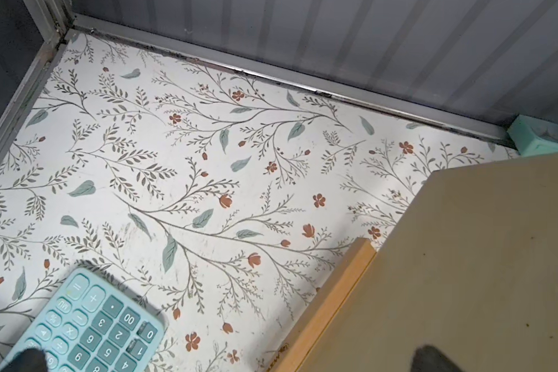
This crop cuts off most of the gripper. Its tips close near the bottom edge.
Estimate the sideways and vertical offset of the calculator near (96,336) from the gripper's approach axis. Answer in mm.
left by 131 millimeters, then down by 233 millimeters
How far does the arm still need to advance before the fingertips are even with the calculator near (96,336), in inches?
7.6 inches
